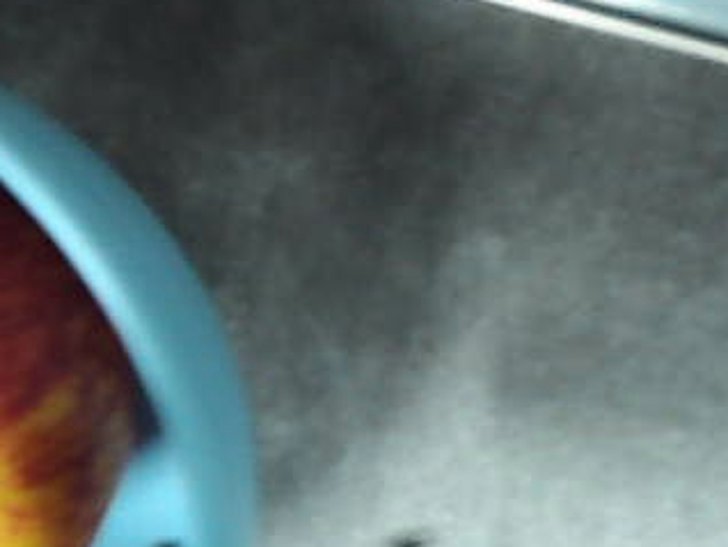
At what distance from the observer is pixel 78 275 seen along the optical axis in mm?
125

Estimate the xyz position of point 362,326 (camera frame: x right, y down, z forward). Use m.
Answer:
(0.000, 0.008, 0.153)

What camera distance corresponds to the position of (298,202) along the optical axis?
0.494 ft

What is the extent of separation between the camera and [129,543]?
0.142 m

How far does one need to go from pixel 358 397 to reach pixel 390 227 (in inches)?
1.05

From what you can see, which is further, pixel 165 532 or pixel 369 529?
pixel 369 529

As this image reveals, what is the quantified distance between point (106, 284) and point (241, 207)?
2.00 inches

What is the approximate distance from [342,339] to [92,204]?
0.174 ft

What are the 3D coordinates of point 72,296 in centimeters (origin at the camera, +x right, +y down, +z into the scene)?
(-3.5, 0.3, 12.2)

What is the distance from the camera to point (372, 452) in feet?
0.518

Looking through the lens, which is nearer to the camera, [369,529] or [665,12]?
[665,12]

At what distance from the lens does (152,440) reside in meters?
0.136

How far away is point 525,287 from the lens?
146 mm

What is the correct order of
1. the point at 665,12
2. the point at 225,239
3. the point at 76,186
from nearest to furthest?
the point at 76,186, the point at 665,12, the point at 225,239

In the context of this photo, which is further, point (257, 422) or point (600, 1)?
point (257, 422)

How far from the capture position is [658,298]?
0.143m

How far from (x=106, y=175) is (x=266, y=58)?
0.033 metres

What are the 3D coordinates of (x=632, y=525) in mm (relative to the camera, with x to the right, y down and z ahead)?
(39, 37, 151)

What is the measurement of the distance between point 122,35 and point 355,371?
0.196ft

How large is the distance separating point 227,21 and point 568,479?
0.268 feet

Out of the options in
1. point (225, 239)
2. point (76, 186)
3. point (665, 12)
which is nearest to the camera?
point (76, 186)

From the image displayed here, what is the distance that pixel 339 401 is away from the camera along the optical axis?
0.515 feet

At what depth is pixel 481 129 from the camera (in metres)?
0.142
